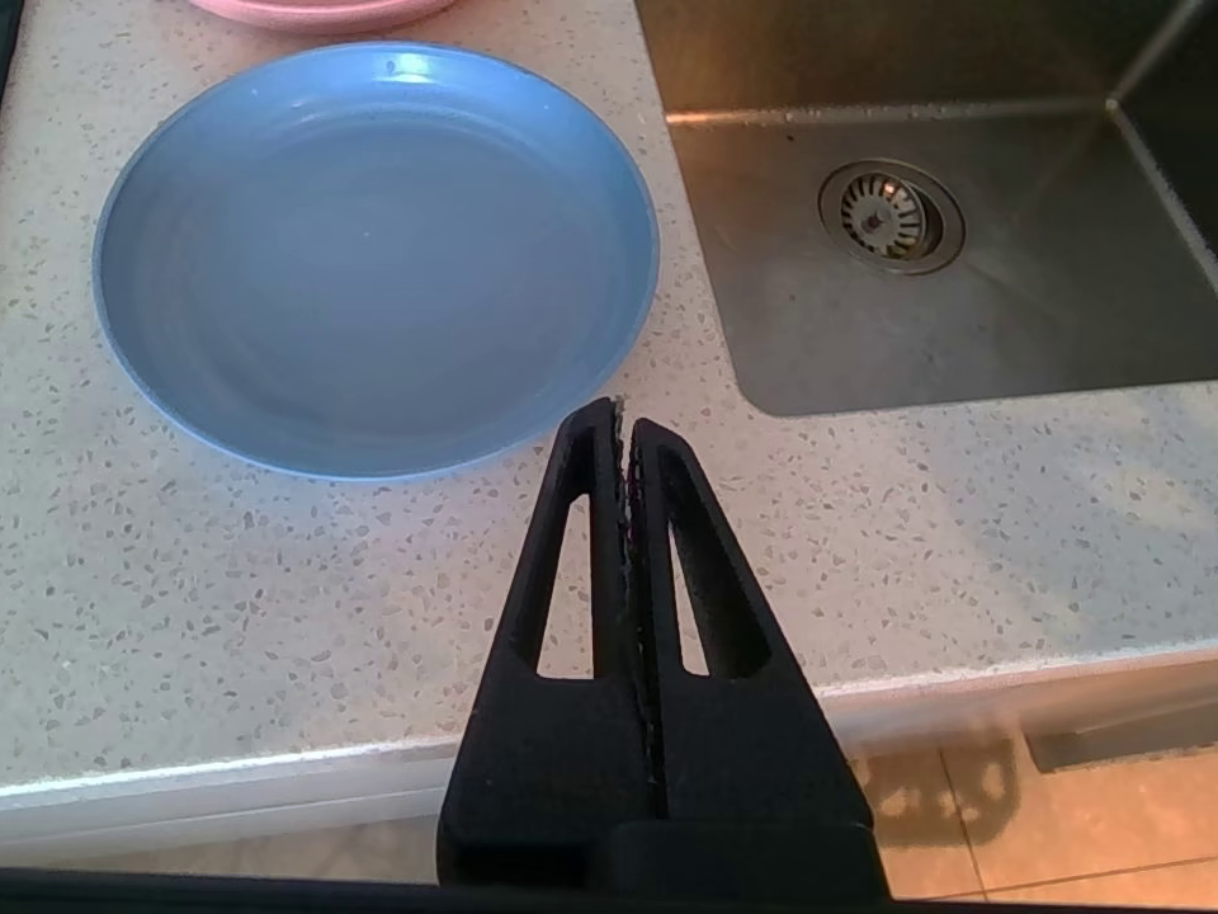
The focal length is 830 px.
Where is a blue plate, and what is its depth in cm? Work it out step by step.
Pixel: (376, 253)
Endpoints: (91, 262), (657, 262)
Apparent span = 657 - 91 = 566 px
True span ≈ 19.1 cm
Distance from the camera = focal length × true span / apparent span = 830 × 19.1 / 566 = 28.0 cm
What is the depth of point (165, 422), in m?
0.271
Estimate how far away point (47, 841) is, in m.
0.272
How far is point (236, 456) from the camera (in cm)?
24.4
